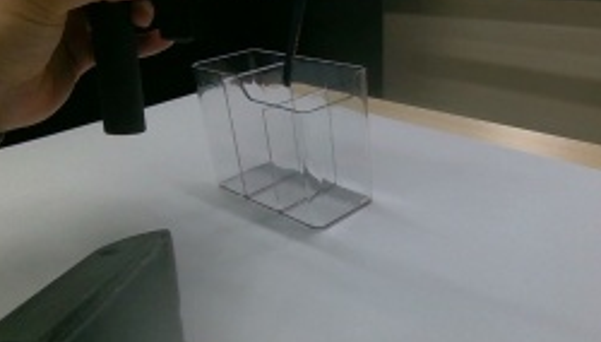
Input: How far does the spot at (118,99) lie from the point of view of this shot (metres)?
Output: Roughly 0.324 metres.
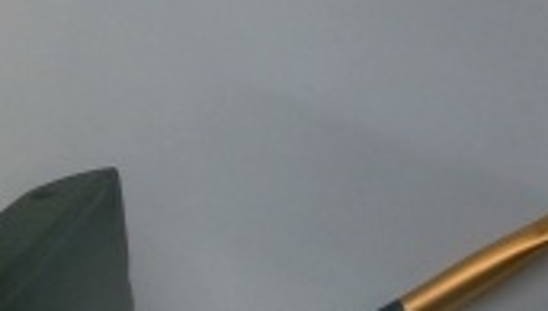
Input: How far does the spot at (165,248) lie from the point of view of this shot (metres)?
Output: Roughly 0.160 metres.
